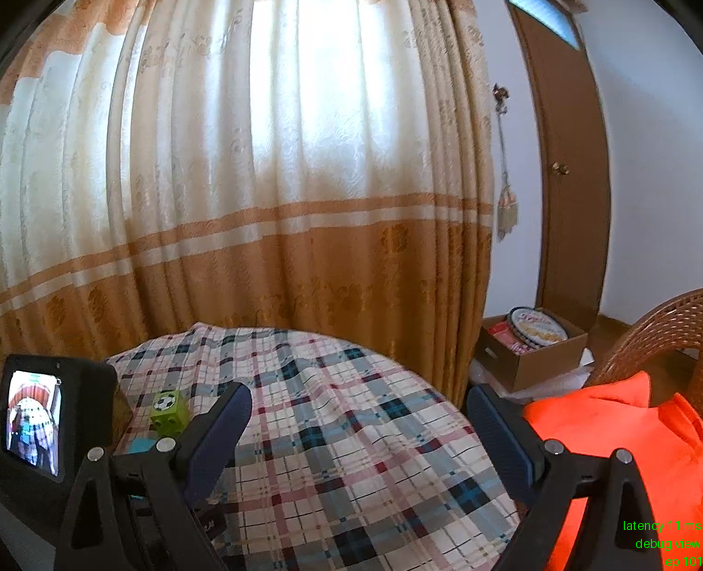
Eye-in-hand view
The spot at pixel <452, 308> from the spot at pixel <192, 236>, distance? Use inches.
about 26.1 inches
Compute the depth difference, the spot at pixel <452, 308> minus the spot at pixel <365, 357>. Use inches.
about 16.4 inches
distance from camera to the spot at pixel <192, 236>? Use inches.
about 20.1 inches
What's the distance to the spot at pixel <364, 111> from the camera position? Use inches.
about 23.9 inches
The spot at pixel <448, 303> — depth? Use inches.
about 28.9 inches
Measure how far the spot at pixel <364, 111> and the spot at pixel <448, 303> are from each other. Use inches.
about 21.5 inches
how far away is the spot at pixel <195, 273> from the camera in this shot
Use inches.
about 20.8 inches
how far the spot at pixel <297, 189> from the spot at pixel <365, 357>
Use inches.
about 15.5 inches
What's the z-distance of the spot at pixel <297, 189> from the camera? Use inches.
about 22.2 inches
